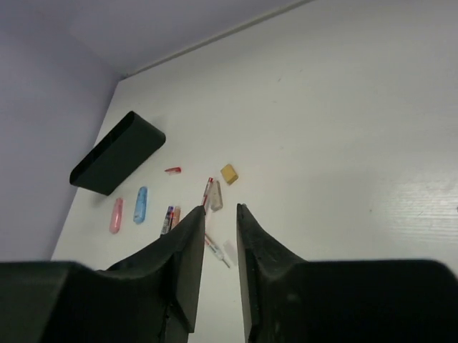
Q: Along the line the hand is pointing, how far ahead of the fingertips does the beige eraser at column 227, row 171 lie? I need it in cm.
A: approx. 25.6 cm
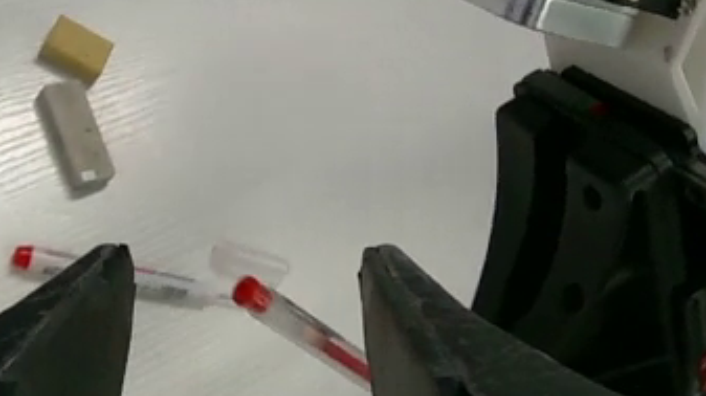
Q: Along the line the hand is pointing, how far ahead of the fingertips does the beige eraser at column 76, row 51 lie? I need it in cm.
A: approx. 23.2 cm
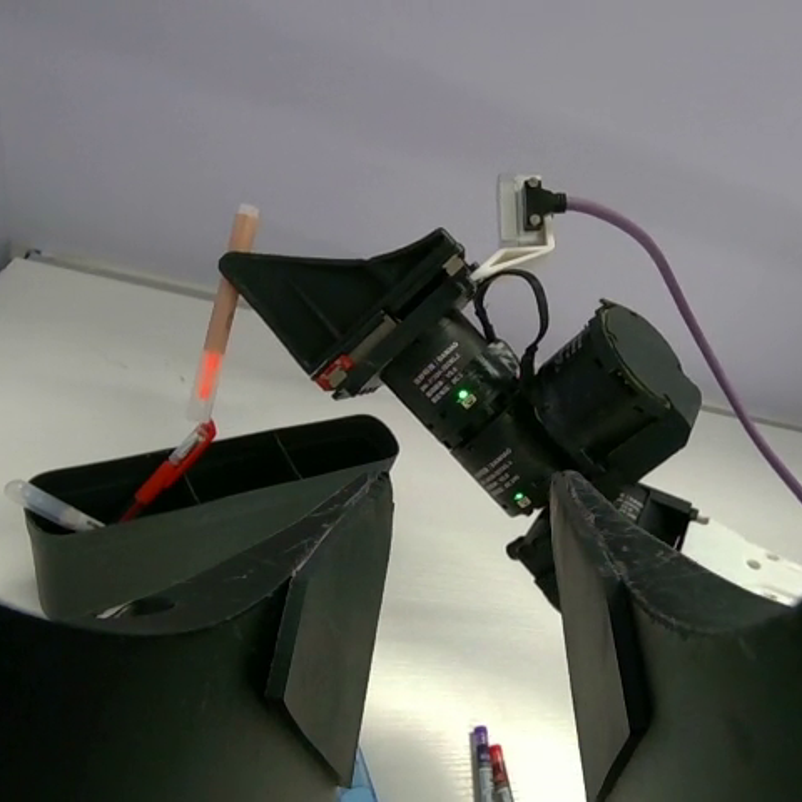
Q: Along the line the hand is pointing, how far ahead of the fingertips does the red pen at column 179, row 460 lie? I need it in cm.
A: approx. 15.1 cm
